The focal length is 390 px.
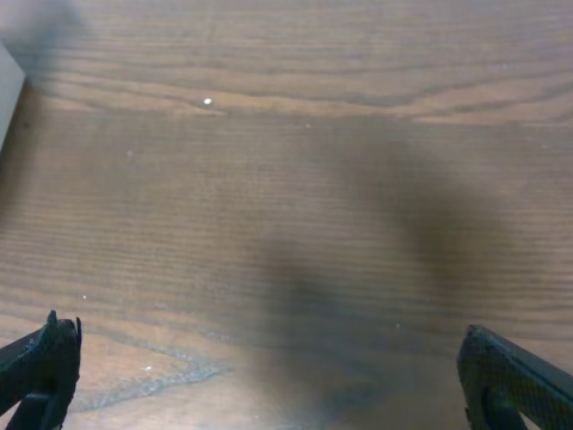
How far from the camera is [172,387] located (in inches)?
8.13

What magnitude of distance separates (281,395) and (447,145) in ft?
0.65

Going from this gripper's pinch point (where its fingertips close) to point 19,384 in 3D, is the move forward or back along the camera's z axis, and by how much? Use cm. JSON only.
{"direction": "back", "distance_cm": 2.3}

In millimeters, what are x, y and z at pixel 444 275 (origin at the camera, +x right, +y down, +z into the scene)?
(93, 35, 232)

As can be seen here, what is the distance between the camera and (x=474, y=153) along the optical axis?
272 mm

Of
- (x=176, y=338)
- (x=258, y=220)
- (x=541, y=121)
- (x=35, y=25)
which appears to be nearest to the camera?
(x=176, y=338)

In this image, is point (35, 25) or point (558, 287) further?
point (35, 25)

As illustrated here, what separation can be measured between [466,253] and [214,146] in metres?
0.18

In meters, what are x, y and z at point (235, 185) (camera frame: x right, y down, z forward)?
(-0.035, -0.020, 0.266)

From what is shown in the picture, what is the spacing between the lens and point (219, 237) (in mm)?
248

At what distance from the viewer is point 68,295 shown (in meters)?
0.23

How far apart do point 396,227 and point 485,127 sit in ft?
0.35

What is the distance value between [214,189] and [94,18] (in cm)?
23.7

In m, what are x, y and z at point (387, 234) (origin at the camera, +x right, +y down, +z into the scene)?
(0.063, 0.012, 0.245)

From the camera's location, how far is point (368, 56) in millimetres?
321

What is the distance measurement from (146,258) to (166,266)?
1.5 cm

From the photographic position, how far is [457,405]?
0.656ft

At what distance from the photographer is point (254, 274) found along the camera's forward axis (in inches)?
9.28

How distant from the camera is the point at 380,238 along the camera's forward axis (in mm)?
244

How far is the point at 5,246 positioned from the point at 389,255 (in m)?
0.25

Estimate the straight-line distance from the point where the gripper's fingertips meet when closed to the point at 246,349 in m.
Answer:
0.13

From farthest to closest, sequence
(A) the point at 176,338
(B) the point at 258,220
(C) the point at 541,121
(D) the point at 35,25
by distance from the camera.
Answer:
(D) the point at 35,25 > (C) the point at 541,121 > (B) the point at 258,220 > (A) the point at 176,338

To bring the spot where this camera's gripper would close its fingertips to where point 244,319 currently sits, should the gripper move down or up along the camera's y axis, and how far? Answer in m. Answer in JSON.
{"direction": "down", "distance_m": 0.026}

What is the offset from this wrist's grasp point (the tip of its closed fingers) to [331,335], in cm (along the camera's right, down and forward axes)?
(3.0, 3.3, 12.3)

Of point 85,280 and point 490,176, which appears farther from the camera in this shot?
point 490,176

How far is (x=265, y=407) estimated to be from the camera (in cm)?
20.1

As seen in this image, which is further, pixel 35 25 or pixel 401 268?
pixel 35 25
